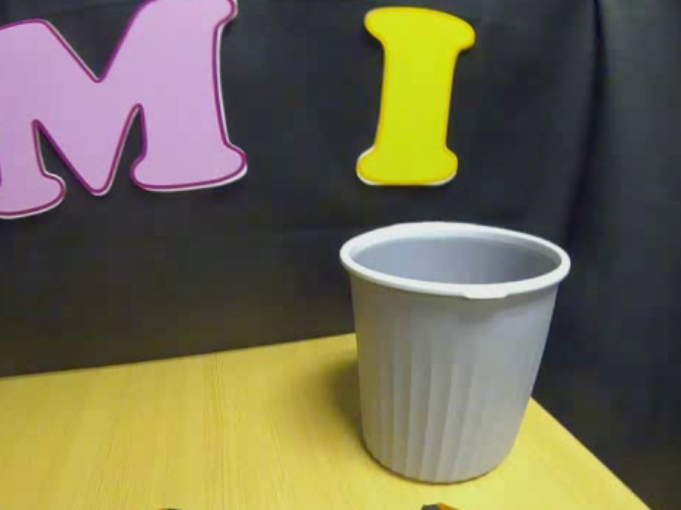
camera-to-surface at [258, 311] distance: 0.683 metres.
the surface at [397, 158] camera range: 0.647 metres.
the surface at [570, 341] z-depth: 0.821 metres.
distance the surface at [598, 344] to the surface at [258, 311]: 0.630 metres.
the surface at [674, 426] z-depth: 0.645 metres.
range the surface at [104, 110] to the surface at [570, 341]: 0.893 metres.
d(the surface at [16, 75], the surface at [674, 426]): 1.195 metres.
